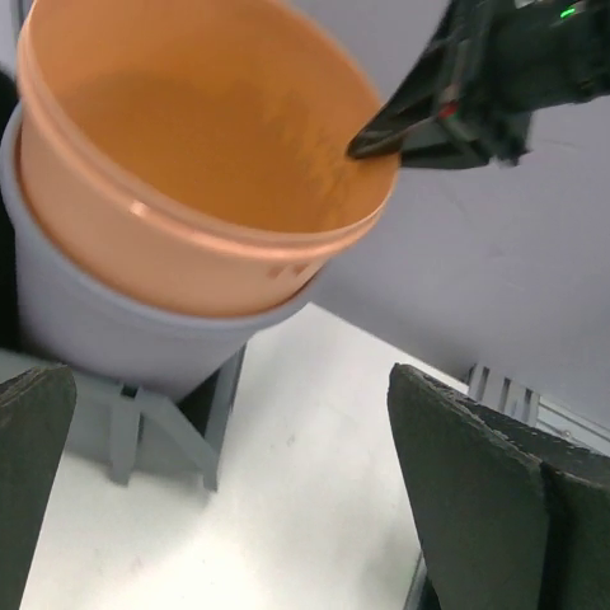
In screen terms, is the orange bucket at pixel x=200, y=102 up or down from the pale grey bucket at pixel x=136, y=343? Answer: up
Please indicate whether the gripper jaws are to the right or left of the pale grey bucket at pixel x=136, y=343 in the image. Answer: right
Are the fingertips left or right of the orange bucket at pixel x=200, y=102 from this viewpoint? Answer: right
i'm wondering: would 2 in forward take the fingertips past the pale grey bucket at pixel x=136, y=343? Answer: No
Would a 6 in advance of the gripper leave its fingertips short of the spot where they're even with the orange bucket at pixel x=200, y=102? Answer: Yes
